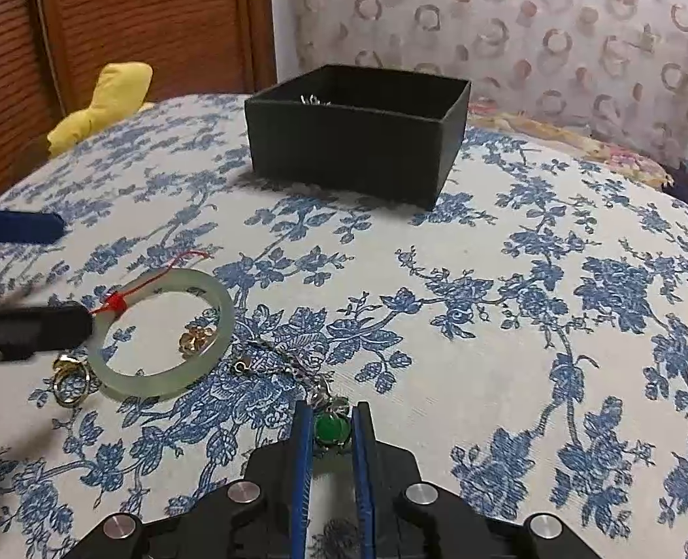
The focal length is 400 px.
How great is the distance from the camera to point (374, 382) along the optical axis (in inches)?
5.83

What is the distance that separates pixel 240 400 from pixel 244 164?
20.2cm

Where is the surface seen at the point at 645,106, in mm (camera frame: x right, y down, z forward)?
(1476, -892, 1427)

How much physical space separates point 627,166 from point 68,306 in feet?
4.45

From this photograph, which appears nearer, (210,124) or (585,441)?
(585,441)

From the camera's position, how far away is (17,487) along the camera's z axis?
10.4 cm

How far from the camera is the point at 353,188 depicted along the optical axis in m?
0.25

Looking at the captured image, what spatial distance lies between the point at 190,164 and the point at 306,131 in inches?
4.73

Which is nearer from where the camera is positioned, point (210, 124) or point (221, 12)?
point (210, 124)

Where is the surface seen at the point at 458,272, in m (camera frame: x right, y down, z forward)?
(0.057, -0.004, 0.195)

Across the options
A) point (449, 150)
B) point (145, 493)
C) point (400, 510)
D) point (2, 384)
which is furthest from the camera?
point (449, 150)

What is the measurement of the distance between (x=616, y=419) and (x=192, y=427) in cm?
16.7

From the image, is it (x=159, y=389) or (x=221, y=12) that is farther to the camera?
(x=221, y=12)

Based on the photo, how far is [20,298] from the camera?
18.7cm

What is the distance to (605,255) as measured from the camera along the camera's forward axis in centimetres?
21.0

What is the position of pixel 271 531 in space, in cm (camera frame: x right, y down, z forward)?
(-1.4, 4.9, 6.7)

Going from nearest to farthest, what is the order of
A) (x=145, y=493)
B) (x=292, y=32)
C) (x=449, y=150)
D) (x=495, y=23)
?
(x=145, y=493)
(x=449, y=150)
(x=495, y=23)
(x=292, y=32)

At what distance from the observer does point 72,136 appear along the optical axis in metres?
0.53

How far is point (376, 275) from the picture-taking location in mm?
193

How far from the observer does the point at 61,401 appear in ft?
0.45

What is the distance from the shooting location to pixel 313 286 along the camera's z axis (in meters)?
0.19

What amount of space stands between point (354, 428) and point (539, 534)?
0.06 m

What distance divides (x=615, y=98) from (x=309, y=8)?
5.464 feet
